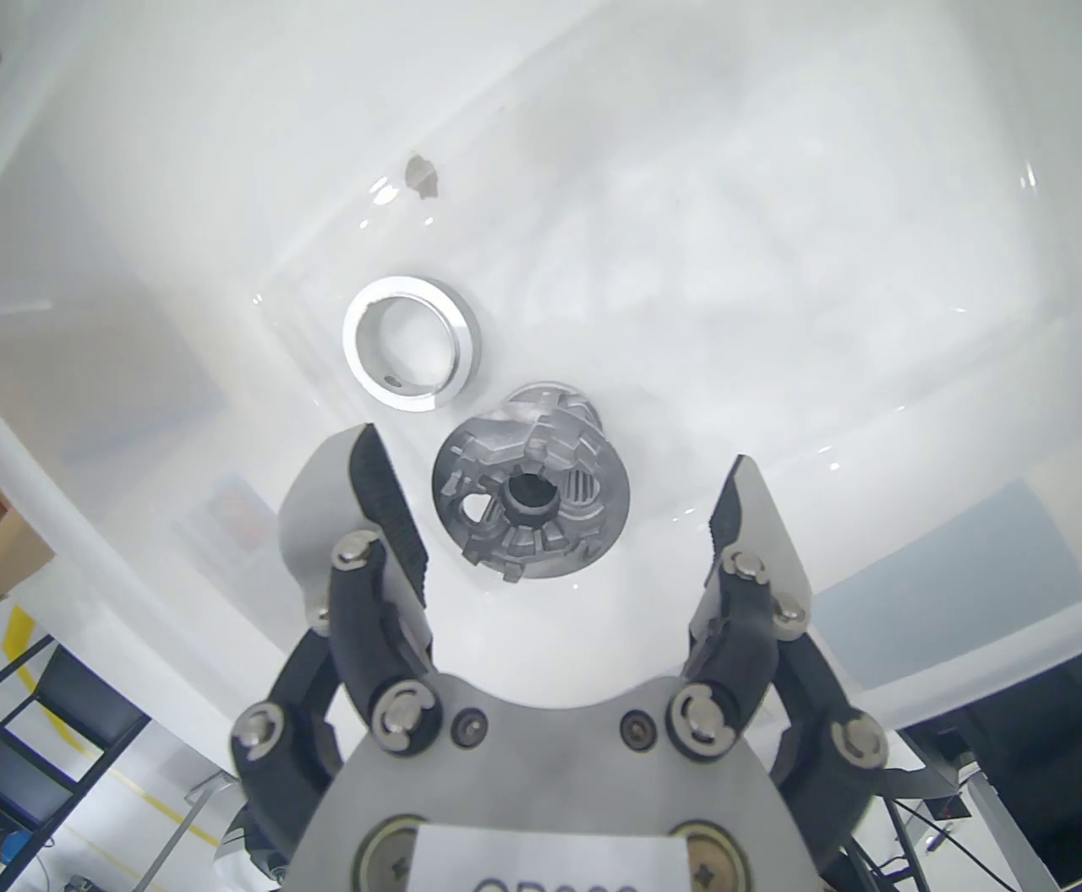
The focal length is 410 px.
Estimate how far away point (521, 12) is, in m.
0.110
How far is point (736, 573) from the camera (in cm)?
8.6
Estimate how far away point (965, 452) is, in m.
0.147
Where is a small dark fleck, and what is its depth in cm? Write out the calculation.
Position in the image: (420, 176)
Edge pixels: (421, 155), (421, 198)
Size in pixels = 198 - 155 = 43 px
Physical size ≈ 1.3 cm
Depth = focal length * physical size / size in pixels = 410 * 1.3 / 43 = 12.4 cm
